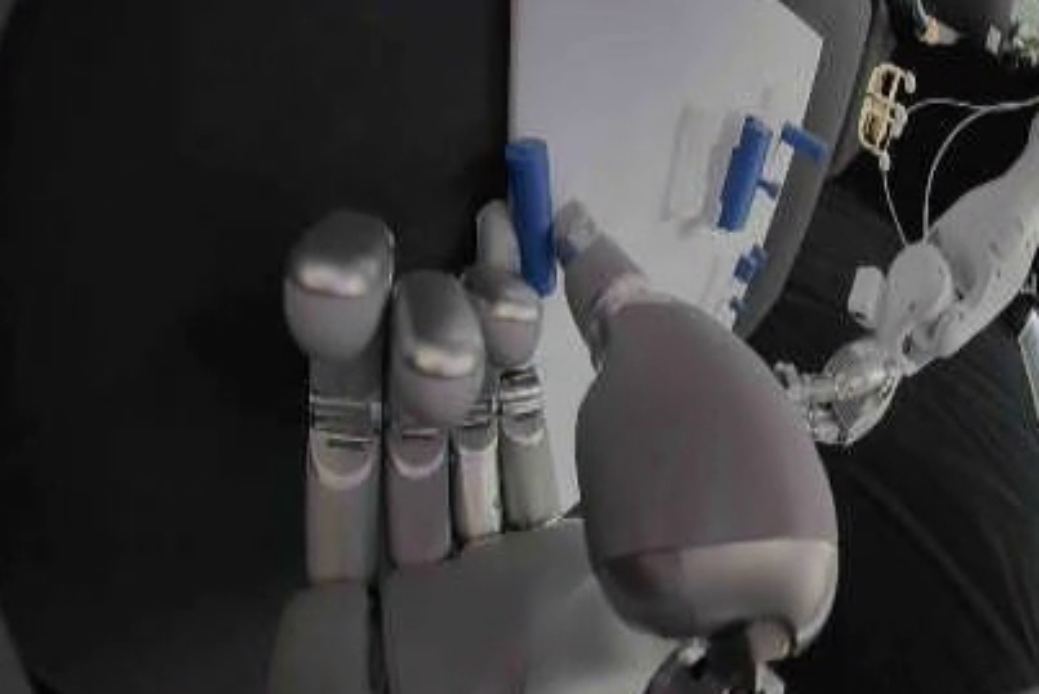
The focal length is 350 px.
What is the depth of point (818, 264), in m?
1.617
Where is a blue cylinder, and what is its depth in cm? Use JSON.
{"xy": [746, 168], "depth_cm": 19.1}
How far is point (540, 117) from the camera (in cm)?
11.6
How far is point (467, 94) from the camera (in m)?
0.101
